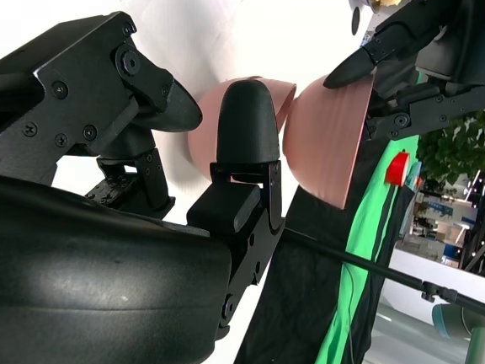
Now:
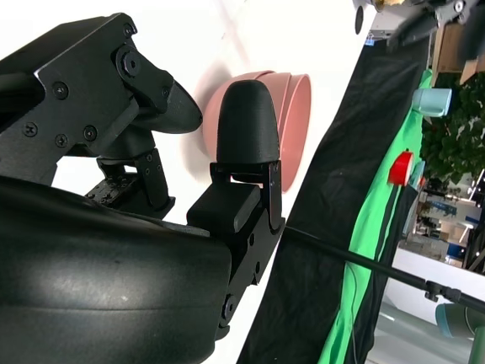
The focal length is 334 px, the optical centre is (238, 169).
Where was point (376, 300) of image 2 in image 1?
[373, 301]
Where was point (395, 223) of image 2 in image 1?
[392, 224]
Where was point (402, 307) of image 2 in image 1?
[398, 307]
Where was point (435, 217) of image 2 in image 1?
[432, 218]
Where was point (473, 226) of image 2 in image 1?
[469, 226]
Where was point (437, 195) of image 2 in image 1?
[433, 195]
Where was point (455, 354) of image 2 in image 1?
[451, 354]
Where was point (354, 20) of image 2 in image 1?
[350, 21]
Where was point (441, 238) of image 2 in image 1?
[438, 238]
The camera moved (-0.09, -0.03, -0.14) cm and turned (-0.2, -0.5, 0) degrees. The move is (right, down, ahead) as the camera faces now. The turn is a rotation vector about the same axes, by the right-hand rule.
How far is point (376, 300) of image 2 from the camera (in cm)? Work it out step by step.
Match in image 1: (373, 301)
Lens distortion: small
With the camera's turn undone = (373, 301) rotated by (0.2, 0.5, 0) degrees = (376, 300)
Shift in x = 376 − 376 = 0 px, too small to triangulate
Estimated depth ≈ 107.7 cm
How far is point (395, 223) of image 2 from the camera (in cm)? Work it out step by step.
Match in image 1: (392, 224)
Lens distortion: small
With the camera's turn undone = (392, 224) rotated by (0.2, 0.5, 0) degrees = (395, 223)
Shift in x = 395 − 395 = 0 px, too small to triangulate
Estimated depth ≈ 122.4 cm
